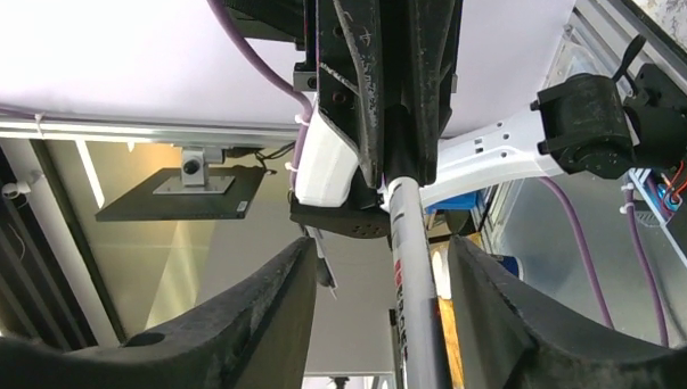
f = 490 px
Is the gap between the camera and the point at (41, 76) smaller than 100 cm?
Yes.

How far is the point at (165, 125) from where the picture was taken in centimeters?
Around 83.1 cm.

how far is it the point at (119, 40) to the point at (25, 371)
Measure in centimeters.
Around 79.6 cm.

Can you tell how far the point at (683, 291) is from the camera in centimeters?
Around 46.2 cm.

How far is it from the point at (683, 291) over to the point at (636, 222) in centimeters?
Around 9.9 cm.

